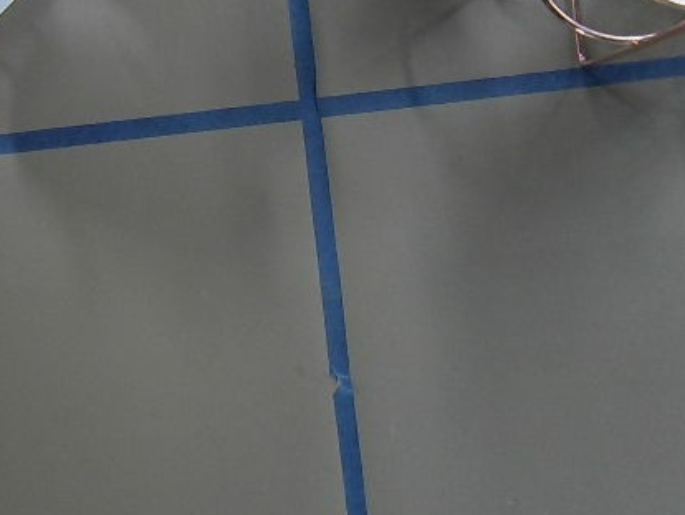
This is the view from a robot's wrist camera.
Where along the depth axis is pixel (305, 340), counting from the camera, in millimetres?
approx. 382mm
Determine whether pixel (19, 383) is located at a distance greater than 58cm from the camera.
no
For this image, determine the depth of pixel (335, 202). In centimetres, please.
approx. 37.8cm
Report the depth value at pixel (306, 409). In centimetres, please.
approx. 38.5cm
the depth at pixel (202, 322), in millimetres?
approx. 376mm
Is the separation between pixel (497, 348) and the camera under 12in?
no
